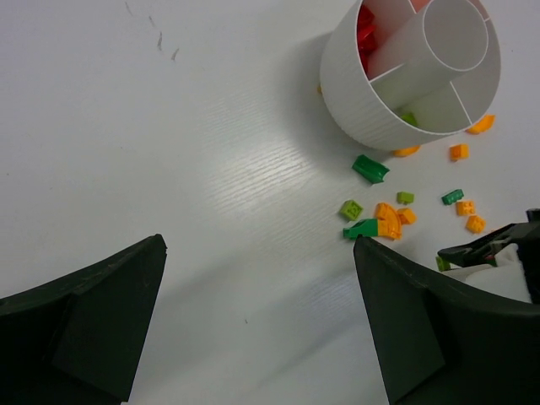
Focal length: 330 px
Q1. How far forward along the gripper's axis does the orange square at pixel (460, 151) sit relative to the gripper's fingertips? I need it in centimeters.
A1. ~20 cm.

Q2. The orange square at pixel (460, 151) sits on which side of the fingers, left or right?
A2. Right.

Q3. Figure out whether the small orange brick at pixel (464, 207) lies left or right of the hand.
A3. Right.

Q4. By how much should the gripper move forward to bring its tips level with the small orange brick at pixel (464, 207)? I need it in centimeters.
A4. ~16 cm.

